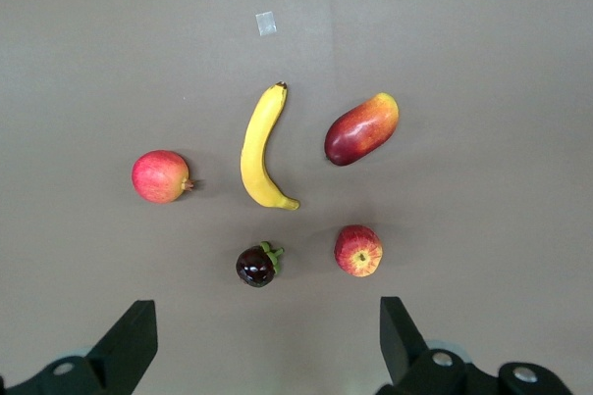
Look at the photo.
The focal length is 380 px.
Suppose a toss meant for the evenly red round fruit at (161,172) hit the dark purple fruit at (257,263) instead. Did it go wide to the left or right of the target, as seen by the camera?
right

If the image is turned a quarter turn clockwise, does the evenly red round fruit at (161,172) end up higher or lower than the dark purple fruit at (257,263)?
higher

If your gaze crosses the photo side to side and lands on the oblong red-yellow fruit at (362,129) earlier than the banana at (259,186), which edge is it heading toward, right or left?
left

